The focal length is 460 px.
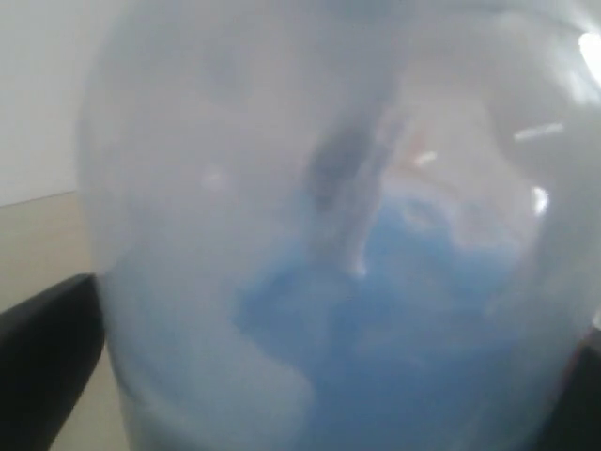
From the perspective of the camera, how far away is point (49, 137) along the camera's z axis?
1.150 feet

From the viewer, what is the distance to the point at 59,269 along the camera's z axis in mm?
302

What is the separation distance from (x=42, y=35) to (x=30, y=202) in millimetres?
131

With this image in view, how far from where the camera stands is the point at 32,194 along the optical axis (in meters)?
0.36

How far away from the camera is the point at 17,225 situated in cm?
34.5

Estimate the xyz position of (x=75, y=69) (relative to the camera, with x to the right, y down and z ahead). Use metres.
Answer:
(-0.162, -0.098, 0.340)

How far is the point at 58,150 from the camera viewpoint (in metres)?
0.36

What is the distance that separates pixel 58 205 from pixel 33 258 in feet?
0.23

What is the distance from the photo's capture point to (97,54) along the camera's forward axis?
0.34 meters

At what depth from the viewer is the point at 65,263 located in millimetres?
308

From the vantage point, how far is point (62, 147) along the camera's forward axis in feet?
1.18

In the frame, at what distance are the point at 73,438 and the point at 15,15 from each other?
262 mm

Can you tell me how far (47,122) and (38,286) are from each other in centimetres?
12.7

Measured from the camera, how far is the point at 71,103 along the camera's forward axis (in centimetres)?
34.9

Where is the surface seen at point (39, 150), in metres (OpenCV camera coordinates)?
(-0.195, -0.040, 0.351)

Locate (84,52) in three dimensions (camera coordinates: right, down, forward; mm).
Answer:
(-155, -110, 337)
